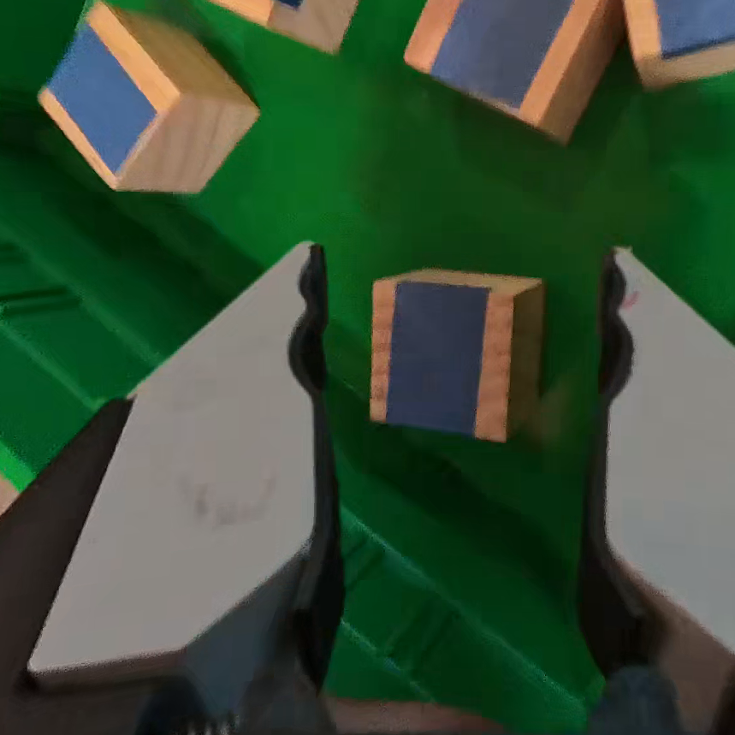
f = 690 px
front-most of the point at column 714, row 675, the point at column 297, row 155:
the point at column 714, row 675
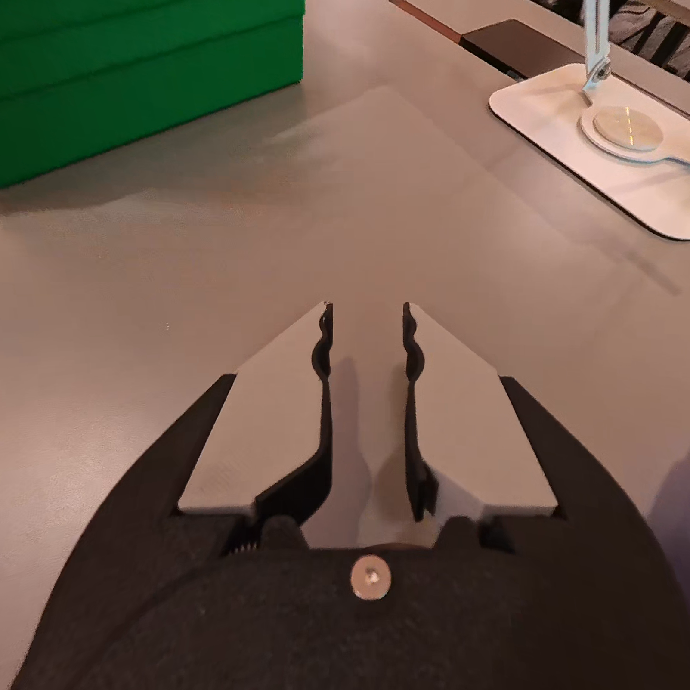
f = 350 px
front-most of the white stand near column 626, row 158, the green bin near column 135, row 60:
the green bin
